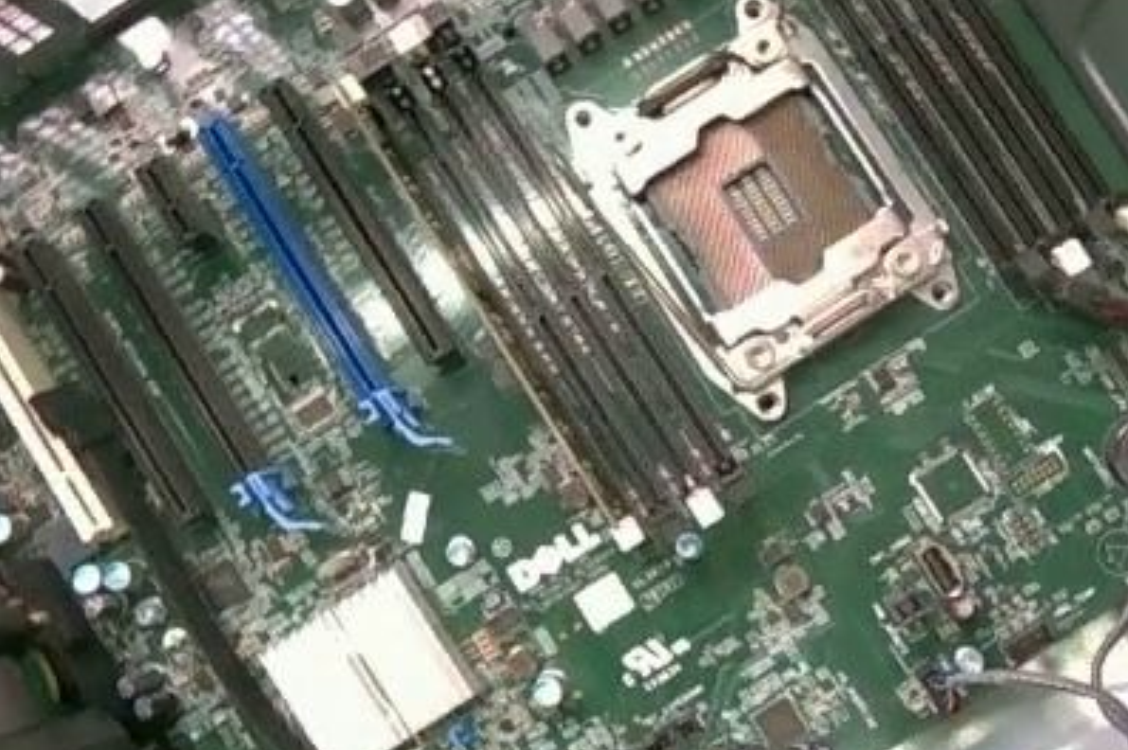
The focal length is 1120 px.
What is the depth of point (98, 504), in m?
0.296
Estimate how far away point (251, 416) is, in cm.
31.1
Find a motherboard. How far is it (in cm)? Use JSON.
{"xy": [535, 299], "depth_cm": 30.5}
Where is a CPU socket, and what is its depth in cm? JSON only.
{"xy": [757, 197], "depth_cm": 30.7}
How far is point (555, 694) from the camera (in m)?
0.298
